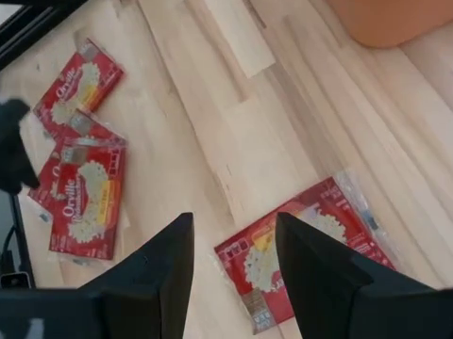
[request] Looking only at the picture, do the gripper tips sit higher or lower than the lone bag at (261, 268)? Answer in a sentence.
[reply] In the picture, the gripper tips appear higher than the lone bag at (261, 268).
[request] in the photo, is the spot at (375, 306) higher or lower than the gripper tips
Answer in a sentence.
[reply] In the photo, the spot at (375, 306) appears lower than the gripper tips.
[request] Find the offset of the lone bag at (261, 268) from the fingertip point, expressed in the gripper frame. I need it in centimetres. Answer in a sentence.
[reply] In the end effector's own frame, reaching the lone bag at (261, 268) takes a move of 4.9 cm to the right, 17.3 cm down and 19.3 cm forward.
